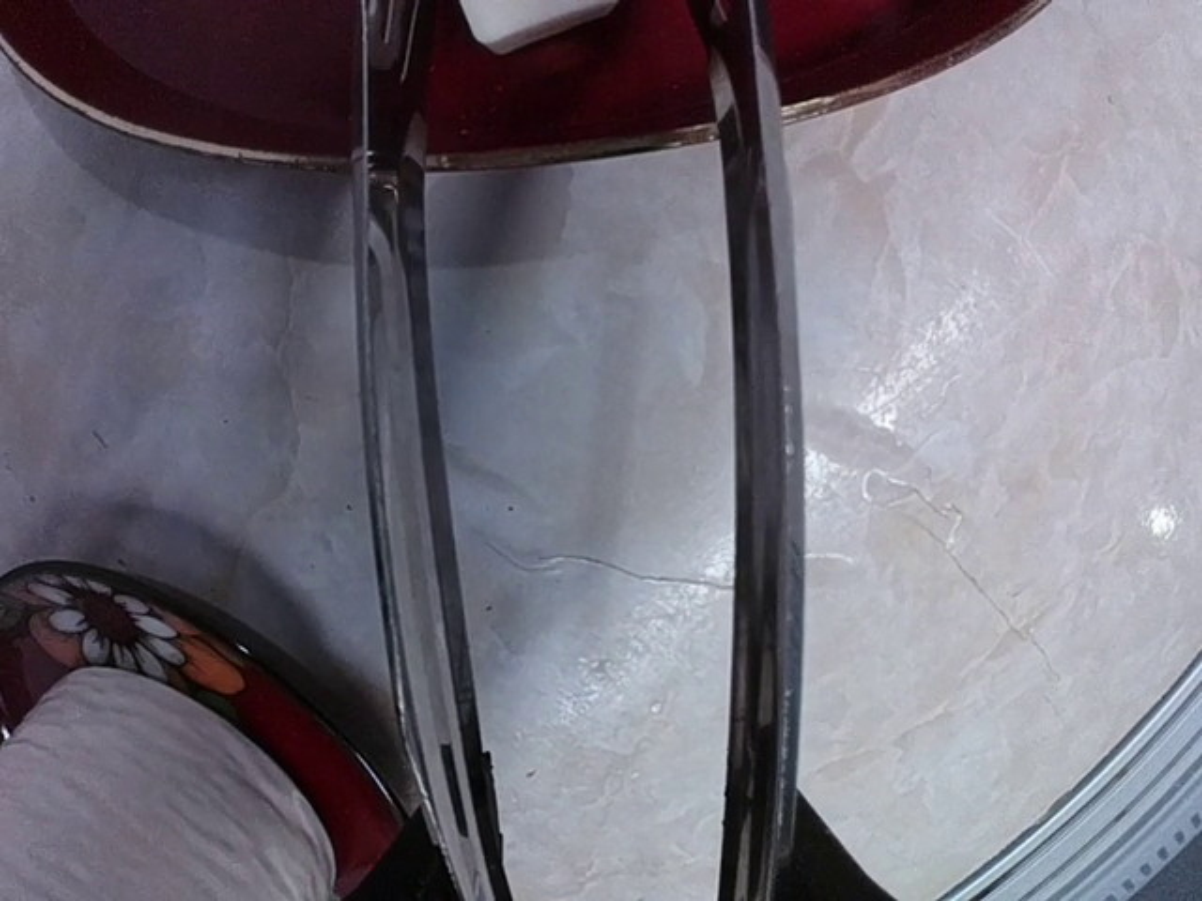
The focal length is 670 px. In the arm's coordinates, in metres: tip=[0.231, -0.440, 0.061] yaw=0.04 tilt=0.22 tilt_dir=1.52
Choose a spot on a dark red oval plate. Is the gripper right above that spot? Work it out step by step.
Dark red oval plate: pixel (248, 79)
Spot straight below the gripper: (603, 625)
Offset right in the picture ≈ -0.069 m
Offset up in the picture ≈ 0.122 m
Picture right, in the arm's axes = (cos(yaw), sin(yaw)) = (cos(0.04), sin(0.04)) = (0.999, 0.040)
Picture up, in the arm's axes = (-sin(yaw), cos(yaw)) = (-0.040, 0.999)
Move = offset right · picture right + offset up · picture up = -0.069 · (0.999, 0.040) + 0.122 · (-0.040, 0.999) = (-0.074, 0.119) m
New position = tip + move = (0.231, -0.440) + (-0.074, 0.119) = (0.157, -0.321) m
Distance to move = √((-0.074)² + 0.119²) = 0.140 m
Lined up (within 0.02 m)? 0.140 ≥ 0.02, so no
